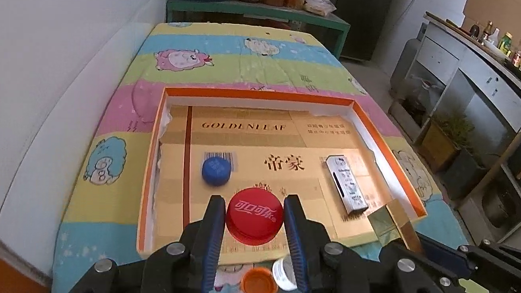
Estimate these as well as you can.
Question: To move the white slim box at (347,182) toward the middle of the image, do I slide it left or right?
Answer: Left

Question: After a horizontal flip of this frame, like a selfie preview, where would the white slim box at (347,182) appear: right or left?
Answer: Left

